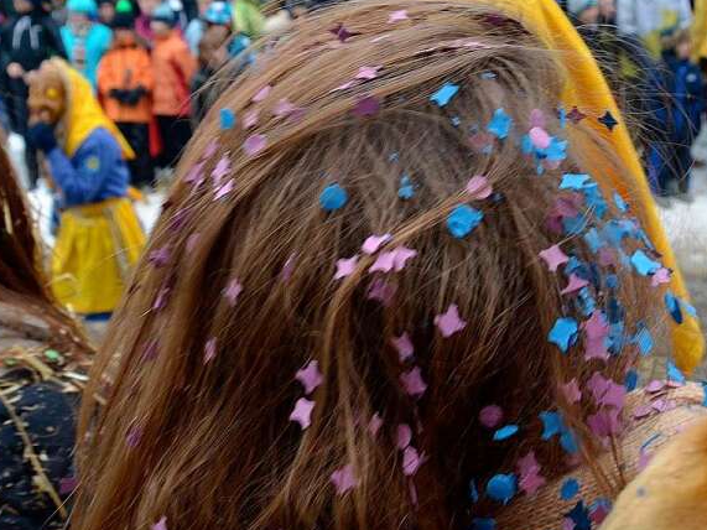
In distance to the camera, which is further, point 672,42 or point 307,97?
point 672,42

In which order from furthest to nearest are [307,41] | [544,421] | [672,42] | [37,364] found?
[672,42], [37,364], [307,41], [544,421]

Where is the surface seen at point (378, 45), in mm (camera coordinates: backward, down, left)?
(-1168, -217, -24)

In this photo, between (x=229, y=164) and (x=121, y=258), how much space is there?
394 cm

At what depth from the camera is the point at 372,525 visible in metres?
1.06

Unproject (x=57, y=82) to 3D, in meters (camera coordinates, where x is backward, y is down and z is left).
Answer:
(-5.33, -0.84, 1.36)

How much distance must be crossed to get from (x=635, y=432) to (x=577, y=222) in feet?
0.67

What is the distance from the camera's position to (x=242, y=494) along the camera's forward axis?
1124 mm

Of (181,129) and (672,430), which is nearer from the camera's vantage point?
(672,430)

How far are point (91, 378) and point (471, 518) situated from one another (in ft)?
1.67

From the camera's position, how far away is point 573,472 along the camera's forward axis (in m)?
1.08

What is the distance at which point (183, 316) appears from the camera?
1.14 metres

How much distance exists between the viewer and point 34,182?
30.4ft

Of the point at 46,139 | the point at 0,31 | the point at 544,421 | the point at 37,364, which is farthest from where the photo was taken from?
the point at 0,31

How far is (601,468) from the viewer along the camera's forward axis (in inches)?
41.9

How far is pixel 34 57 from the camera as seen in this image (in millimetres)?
10268

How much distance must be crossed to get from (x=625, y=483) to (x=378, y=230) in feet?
1.03

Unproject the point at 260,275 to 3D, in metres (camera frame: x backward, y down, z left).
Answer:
(-1.09, 0.01, 0.09)

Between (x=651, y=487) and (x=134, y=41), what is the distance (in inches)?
389

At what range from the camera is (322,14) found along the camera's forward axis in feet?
4.36

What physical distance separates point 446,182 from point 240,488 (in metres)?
0.35

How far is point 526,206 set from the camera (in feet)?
3.56

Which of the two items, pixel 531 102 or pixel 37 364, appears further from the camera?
pixel 37 364
